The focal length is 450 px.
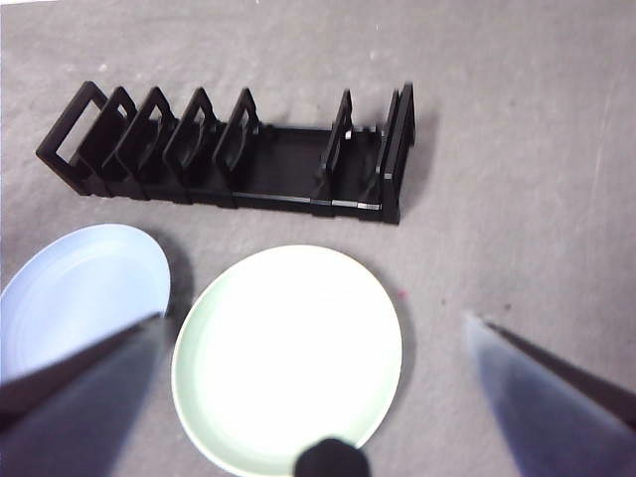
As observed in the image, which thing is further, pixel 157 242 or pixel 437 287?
pixel 157 242

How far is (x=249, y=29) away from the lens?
26.48 inches

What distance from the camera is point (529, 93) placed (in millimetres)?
498

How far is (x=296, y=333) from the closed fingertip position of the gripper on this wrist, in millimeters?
286

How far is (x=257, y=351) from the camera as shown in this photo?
0.41 m

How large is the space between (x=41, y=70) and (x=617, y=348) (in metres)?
0.87

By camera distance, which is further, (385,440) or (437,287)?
(437,287)

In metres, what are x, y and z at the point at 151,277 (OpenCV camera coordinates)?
(-0.185, 0.043, 0.476)

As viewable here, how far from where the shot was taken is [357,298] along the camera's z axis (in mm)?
417

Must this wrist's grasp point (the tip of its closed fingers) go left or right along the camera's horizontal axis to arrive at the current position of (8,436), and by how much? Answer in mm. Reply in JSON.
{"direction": "left", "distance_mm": 50}

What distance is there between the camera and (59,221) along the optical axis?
1.793 ft

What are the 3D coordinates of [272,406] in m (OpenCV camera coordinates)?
(-0.045, 0.145, 0.382)

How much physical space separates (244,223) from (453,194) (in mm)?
223

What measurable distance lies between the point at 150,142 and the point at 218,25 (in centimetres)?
25.5

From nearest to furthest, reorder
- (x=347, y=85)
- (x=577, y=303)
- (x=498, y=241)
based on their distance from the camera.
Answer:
(x=577, y=303) < (x=498, y=241) < (x=347, y=85)

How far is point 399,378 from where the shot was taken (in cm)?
37.4

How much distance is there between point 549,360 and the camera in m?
0.10

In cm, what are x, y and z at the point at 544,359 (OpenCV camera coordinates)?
(5.0, 2.8, 10.4)

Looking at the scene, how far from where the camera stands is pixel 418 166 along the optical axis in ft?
1.58

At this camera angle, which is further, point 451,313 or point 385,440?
point 451,313

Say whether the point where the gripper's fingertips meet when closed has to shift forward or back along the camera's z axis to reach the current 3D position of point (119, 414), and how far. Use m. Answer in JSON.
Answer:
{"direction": "back", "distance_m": 0.031}

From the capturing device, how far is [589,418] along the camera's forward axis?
0.09 meters

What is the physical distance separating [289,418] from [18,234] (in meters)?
0.42

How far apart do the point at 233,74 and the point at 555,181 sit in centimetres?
43.5

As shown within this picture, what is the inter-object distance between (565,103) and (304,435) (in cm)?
42.5

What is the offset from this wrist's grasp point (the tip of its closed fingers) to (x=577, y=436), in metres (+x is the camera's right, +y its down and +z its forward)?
(0.049, 0.013, -0.046)

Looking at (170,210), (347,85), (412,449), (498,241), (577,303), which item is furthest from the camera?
(347,85)
